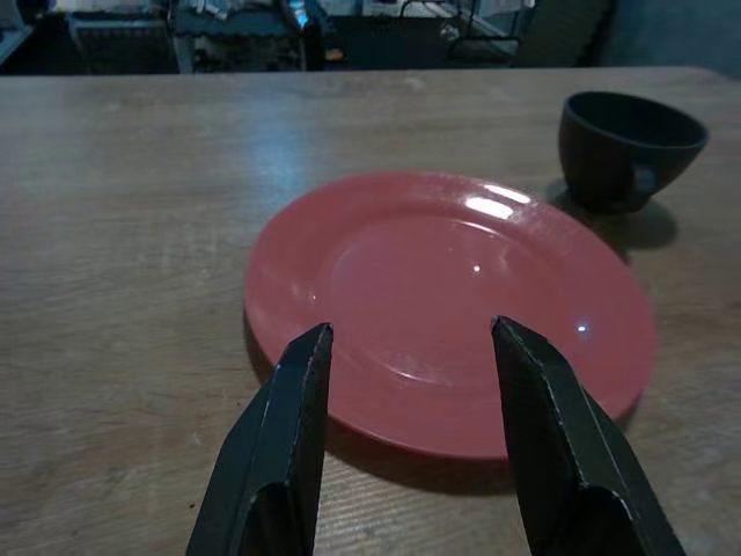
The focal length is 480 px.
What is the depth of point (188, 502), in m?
0.172
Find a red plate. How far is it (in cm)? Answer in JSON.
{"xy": [405, 260], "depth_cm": 28.3}
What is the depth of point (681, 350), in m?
0.252
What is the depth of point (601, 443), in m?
0.071
